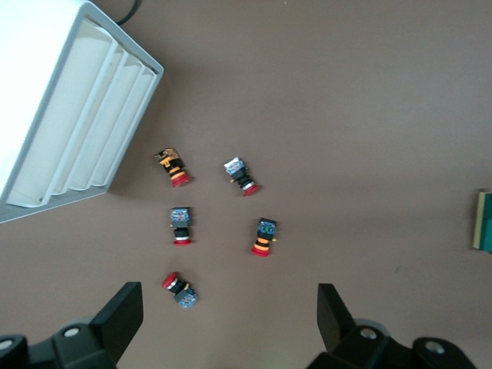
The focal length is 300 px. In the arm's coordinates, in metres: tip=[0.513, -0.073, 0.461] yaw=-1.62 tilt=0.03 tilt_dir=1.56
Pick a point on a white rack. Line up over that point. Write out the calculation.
White rack: pixel (103, 80)
Going straight down, the gripper lands at: (249, 197)
Error right in the image ~ -0.204 m
Error up in the image ~ 0.197 m
Image right, in the arm's axes = (cos(yaw), sin(yaw)) = (cos(-1.62), sin(-1.62)) = (-0.049, -0.999)
Image up, in the arm's axes = (-sin(yaw), cos(yaw)) = (0.999, -0.049)
Move = error right * image right + error up * image up = -0.204 * (-0.049, -0.999) + 0.197 * (0.999, -0.049) = (0.207, 0.194) m
New position = tip + move = (0.513, -0.073) + (0.207, 0.194) = (0.720, 0.121) m
Distance to move = sqrt(0.207**2 + 0.194**2) = 0.284 m
Lined up before the move (within 0.02 m)? 0.284 >= 0.02, so no
